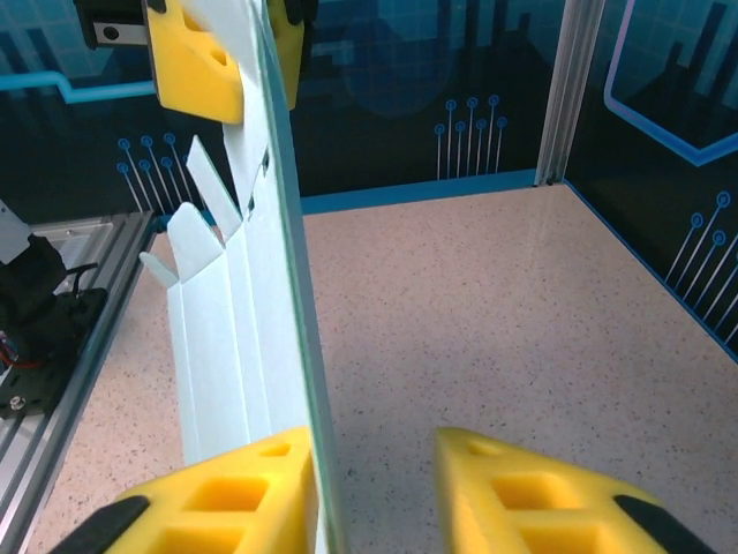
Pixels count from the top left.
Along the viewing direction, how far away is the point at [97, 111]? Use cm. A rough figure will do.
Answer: 69
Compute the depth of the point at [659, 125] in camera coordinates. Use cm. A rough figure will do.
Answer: 58
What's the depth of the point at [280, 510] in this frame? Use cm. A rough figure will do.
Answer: 6
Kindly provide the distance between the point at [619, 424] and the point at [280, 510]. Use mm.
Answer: 462
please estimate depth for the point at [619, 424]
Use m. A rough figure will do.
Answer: 0.43
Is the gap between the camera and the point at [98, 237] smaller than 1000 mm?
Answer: Yes
